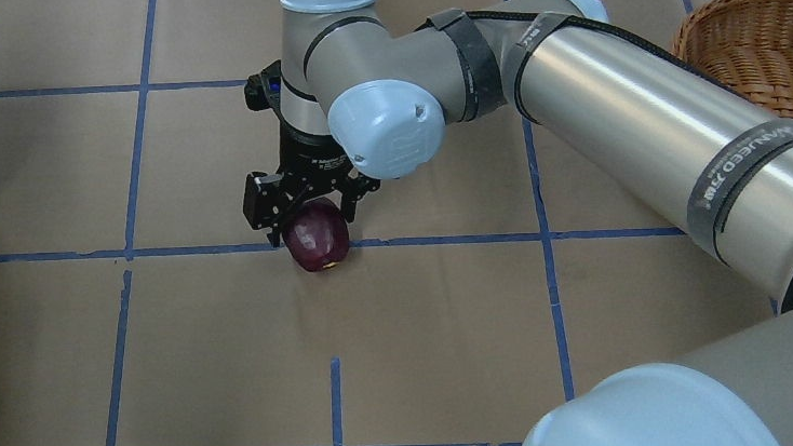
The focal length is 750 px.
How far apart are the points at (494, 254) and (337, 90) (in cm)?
38.5
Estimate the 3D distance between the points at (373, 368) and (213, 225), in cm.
25.8
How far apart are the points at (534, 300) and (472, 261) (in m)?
0.081
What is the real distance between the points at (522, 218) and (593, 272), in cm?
10.0
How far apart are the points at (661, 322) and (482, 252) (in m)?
0.207
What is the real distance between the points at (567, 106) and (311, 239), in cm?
38.4
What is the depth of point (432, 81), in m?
0.546
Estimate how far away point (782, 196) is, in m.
0.349
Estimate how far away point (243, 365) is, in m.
0.829
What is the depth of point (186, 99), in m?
0.984
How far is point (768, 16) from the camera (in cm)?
92.9
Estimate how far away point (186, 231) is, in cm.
90.3
